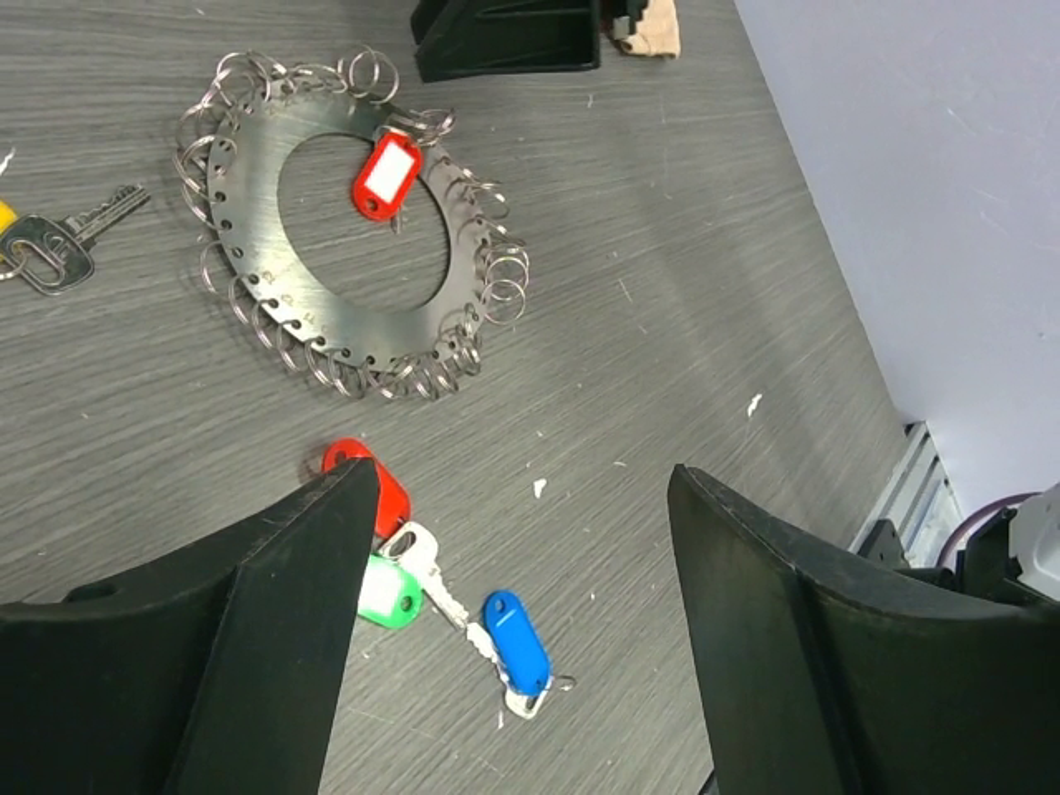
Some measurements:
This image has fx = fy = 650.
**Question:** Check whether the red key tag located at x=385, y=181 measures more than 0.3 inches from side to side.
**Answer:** yes

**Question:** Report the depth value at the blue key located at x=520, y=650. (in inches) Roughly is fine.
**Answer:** Depth: 11 inches.

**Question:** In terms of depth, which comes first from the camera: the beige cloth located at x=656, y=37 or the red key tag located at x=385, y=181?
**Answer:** The closer one is the red key tag.

